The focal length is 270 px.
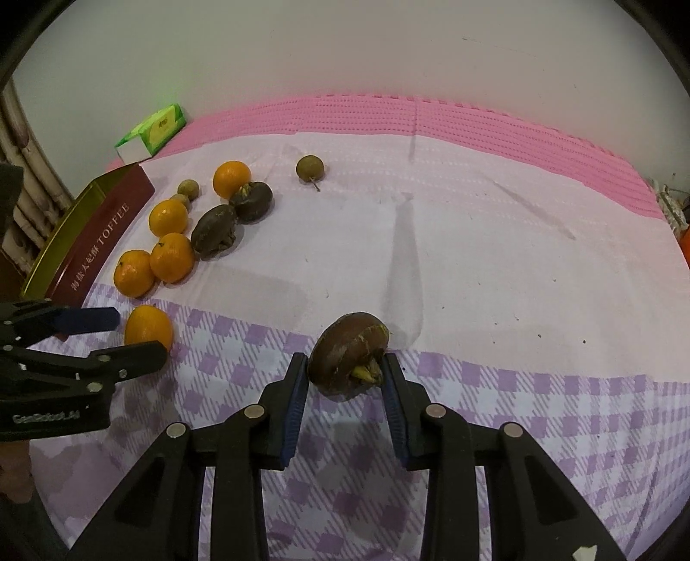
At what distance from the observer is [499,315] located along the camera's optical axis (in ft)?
0.457

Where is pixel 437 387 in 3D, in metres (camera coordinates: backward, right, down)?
(-0.122, 0.047, 0.048)

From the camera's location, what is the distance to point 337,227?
0.617ft

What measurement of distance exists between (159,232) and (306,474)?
0.219 m

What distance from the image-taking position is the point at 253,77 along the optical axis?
326mm

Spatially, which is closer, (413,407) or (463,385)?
(413,407)

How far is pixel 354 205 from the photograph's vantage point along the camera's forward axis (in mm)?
199

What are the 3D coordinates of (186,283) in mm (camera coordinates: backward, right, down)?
(-176, -118, -7)

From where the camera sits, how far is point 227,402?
0.425 feet

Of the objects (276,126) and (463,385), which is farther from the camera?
(276,126)

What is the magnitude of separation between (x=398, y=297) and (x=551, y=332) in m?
0.104

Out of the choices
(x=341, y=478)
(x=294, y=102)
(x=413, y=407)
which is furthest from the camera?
(x=294, y=102)

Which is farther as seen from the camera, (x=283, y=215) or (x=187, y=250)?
(x=283, y=215)

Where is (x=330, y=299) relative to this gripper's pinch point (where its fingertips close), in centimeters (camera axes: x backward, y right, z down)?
(-2.8, -0.9, -3.2)

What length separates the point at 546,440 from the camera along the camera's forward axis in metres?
0.096

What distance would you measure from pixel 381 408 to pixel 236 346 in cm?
9.0

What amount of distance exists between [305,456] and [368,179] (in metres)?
0.210

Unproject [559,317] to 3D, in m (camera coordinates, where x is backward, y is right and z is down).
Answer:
(-0.132, 0.143, 0.017)

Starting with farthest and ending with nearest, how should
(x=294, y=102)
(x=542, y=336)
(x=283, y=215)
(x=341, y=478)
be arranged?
(x=294, y=102) > (x=283, y=215) > (x=542, y=336) > (x=341, y=478)

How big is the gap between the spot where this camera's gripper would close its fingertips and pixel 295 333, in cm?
3.6

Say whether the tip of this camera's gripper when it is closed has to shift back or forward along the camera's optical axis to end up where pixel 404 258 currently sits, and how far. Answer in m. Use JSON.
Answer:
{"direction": "forward", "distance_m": 0.038}

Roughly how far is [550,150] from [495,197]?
199 mm

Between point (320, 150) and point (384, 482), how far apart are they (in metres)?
0.285

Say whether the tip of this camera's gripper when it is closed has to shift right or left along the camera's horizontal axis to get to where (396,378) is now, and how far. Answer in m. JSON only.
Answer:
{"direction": "right", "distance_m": 0.019}

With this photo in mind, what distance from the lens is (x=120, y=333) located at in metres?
0.158

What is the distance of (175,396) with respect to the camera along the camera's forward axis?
132 mm

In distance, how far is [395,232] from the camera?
7.07 inches
